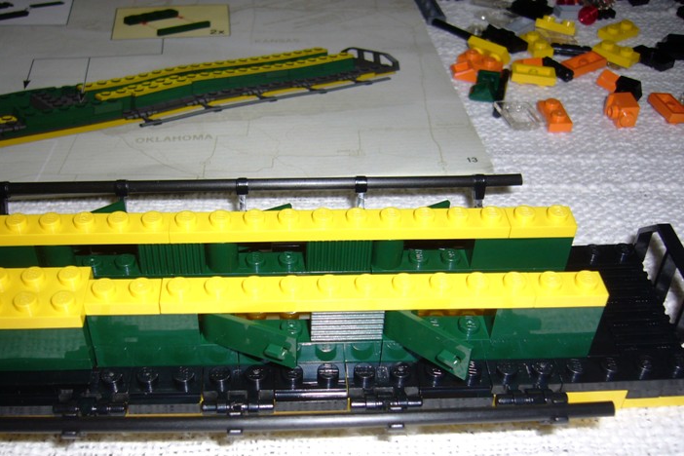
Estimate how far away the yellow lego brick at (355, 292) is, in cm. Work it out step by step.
Edges: (159, 295), (607, 290)
Real span ≈ 9.7 cm
Span in pixels = √((607 - 159)² + (295 - 290)²) = 448 px
Focal length ≈ 790 px
Depth = focal length · real span / span in pixels = 790 · 9.7 / 448 = 17.1 cm
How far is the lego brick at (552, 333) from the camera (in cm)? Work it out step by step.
Edges: (490, 332), (596, 332)
Real span ≈ 2.4 cm
Span in pixels = 596 - 490 = 106 px
Depth = focal length · real span / span in pixels = 790 · 2.4 / 106 = 17.9 cm
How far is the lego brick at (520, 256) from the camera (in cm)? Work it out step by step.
Edges: (470, 255), (569, 253)
Real span ≈ 2.4 cm
Span in pixels = √((569 - 470)² + (255 - 253)²) = 99 px
Depth = focal length · real span / span in pixels = 790 · 2.4 / 99 = 19.2 cm
